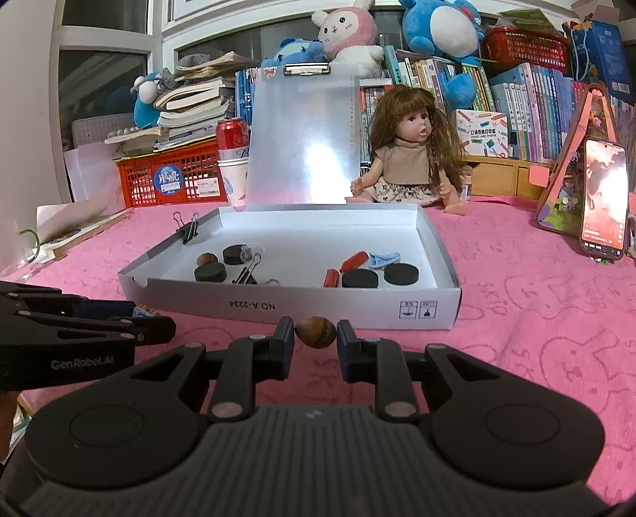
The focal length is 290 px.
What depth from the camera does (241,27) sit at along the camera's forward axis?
688 mm

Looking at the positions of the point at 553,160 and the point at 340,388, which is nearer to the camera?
the point at 340,388

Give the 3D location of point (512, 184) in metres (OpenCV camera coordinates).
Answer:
(0.415, -0.143, 0.508)

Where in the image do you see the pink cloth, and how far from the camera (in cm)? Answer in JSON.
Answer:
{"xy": [536, 318], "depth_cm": 19.2}

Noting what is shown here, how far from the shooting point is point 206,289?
0.219 metres

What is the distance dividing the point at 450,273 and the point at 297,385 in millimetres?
143

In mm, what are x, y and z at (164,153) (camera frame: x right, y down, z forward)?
(-372, -246, 640)

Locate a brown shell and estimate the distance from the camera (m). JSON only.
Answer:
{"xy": [315, 332], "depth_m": 0.142}

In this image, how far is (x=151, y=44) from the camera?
70.1cm

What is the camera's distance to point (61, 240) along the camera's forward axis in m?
0.453

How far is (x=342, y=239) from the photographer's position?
36.3 cm

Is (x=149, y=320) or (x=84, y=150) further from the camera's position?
(x=84, y=150)

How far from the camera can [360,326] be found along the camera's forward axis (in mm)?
207

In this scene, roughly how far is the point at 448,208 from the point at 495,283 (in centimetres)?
23.4

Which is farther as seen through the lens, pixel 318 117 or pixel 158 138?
pixel 158 138

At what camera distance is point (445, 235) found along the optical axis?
0.374 metres

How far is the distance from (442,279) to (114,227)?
0.631 meters

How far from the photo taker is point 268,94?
0.561 meters

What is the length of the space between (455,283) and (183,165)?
2.168ft
